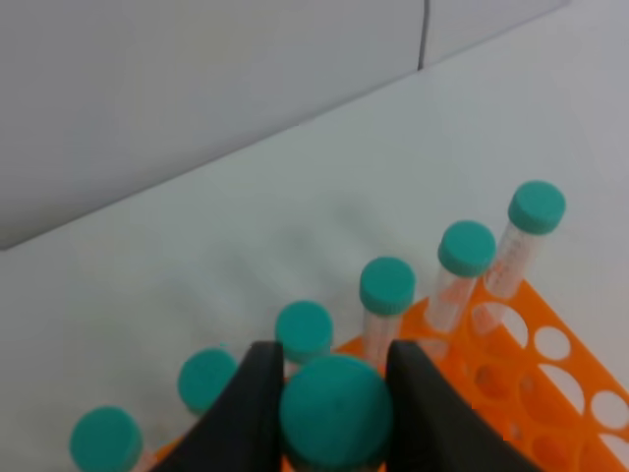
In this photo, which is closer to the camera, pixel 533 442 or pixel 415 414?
pixel 415 414

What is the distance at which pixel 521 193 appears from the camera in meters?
0.250

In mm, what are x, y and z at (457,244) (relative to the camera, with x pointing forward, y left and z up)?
(228, -53, -2)

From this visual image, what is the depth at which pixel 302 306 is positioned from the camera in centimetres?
21.6

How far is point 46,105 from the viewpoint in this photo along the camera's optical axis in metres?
0.331

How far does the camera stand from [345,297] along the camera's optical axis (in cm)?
35.1

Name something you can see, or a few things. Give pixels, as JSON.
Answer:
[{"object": "slim clear plastic test tube", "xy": [336, 418]}]

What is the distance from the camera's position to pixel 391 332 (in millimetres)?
242

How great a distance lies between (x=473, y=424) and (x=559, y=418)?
212 millimetres

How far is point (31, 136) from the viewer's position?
34.0 cm

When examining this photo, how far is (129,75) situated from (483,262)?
9.16 inches

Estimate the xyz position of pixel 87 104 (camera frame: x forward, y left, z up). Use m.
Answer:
(0.345, 0.133, 0.077)

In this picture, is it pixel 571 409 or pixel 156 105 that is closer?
pixel 571 409

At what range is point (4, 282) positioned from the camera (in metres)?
0.356

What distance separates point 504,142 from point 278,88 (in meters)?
0.163

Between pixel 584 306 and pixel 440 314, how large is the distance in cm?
12.8

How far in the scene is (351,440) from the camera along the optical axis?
10.0 centimetres

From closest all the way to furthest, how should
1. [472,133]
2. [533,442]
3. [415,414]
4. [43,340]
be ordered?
[415,414], [533,442], [43,340], [472,133]
